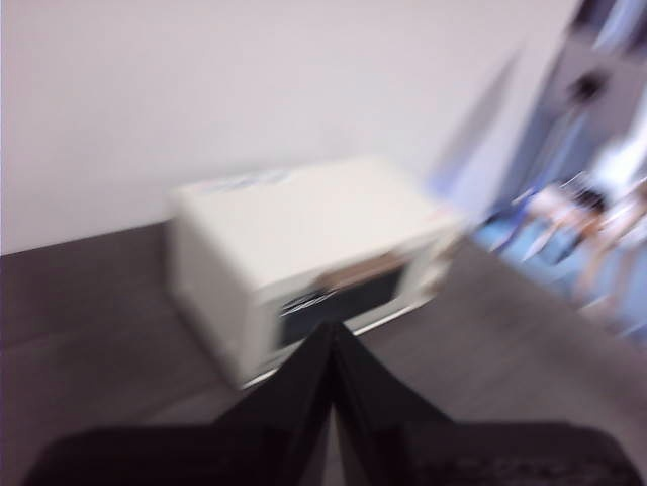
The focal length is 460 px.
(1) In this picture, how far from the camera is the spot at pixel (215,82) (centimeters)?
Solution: 75.2
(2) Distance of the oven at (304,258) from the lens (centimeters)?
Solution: 52.4
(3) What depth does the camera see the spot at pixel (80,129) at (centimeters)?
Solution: 66.6
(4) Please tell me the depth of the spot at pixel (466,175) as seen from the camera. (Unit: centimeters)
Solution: 152.1
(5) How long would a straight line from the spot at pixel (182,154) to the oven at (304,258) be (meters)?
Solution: 0.394
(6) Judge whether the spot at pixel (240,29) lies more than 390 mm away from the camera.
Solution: Yes
